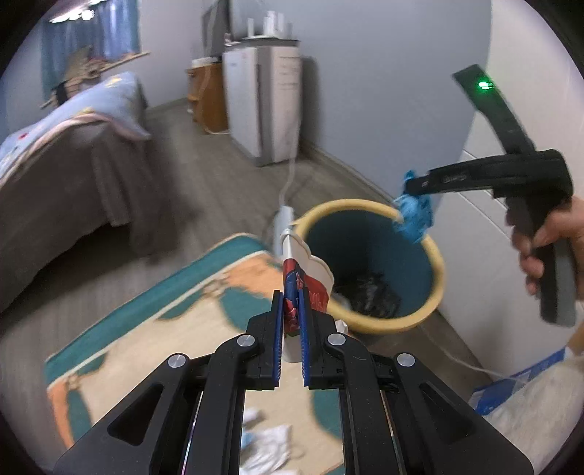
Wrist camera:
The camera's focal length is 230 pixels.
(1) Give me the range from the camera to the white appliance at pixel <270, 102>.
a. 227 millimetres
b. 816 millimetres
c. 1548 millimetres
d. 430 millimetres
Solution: b.
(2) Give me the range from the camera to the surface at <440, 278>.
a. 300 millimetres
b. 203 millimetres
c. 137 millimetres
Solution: a.
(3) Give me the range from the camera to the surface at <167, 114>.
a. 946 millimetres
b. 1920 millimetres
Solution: b.
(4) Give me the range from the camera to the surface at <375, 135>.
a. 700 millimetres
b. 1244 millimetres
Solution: a.
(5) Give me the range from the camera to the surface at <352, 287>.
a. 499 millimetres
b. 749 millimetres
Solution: a.
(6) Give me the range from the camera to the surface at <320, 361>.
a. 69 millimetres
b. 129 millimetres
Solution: a.
